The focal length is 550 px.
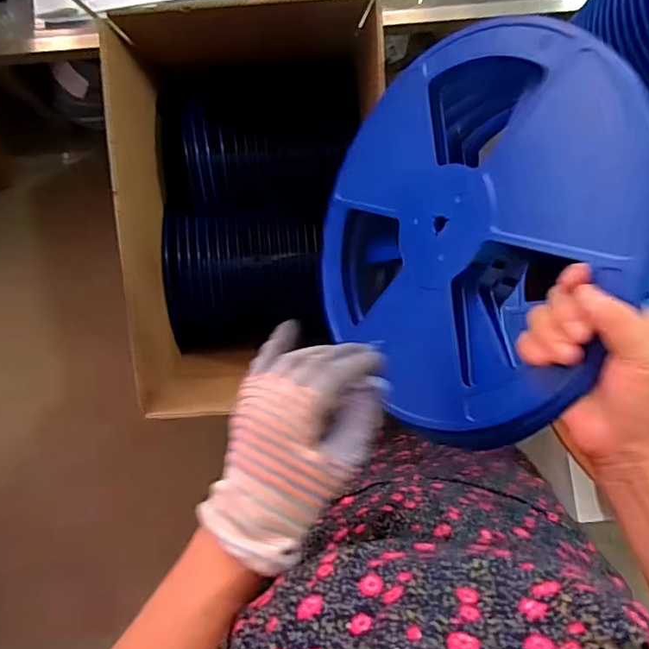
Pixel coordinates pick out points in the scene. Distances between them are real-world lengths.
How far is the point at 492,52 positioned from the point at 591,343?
24.7 centimetres

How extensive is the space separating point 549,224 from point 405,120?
0.582 ft

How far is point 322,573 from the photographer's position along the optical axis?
30.0 cm

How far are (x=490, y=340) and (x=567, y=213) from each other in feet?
0.351

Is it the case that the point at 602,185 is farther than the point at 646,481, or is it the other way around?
the point at 602,185

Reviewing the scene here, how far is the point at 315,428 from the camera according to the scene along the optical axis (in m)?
0.339

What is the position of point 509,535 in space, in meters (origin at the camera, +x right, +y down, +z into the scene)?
(0.145, 0.164, 0.451)

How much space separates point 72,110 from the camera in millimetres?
1099

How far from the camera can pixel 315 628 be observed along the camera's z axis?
0.268 metres

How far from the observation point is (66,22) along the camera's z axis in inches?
34.77

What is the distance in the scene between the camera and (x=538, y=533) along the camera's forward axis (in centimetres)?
46.5

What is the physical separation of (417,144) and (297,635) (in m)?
0.390

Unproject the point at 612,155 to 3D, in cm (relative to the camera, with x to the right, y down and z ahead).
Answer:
(19.6, -11.7, 37.5)

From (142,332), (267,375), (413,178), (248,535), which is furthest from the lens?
(142,332)

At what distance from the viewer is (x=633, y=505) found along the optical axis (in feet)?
1.143

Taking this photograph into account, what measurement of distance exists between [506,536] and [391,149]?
0.347 m

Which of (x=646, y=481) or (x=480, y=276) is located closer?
(x=646, y=481)

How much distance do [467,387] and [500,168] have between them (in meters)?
0.168

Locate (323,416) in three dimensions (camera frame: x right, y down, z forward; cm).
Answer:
(-0.2, 5.5, 34.1)

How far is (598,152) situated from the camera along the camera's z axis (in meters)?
0.380

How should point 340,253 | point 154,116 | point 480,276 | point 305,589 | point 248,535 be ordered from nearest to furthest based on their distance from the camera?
point 305,589, point 248,535, point 480,276, point 340,253, point 154,116

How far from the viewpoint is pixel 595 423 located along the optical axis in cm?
35.0

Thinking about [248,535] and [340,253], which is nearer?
[248,535]
